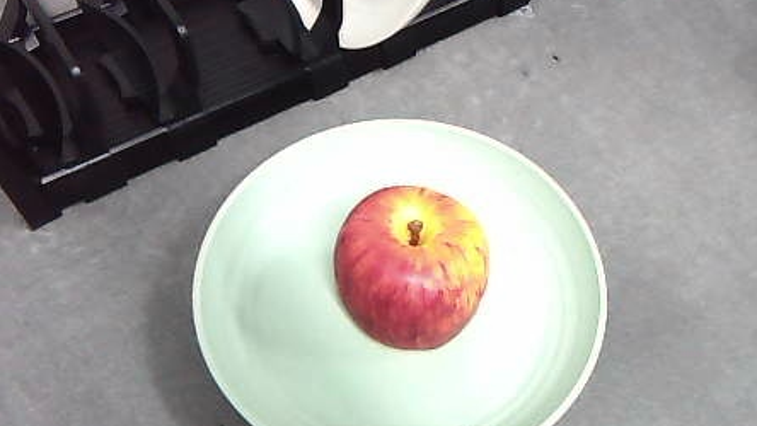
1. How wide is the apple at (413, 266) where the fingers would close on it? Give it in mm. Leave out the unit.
69
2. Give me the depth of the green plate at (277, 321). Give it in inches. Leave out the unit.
15.1
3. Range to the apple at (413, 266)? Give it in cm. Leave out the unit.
33.4
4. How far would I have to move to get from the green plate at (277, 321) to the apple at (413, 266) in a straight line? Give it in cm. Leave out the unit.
9.1
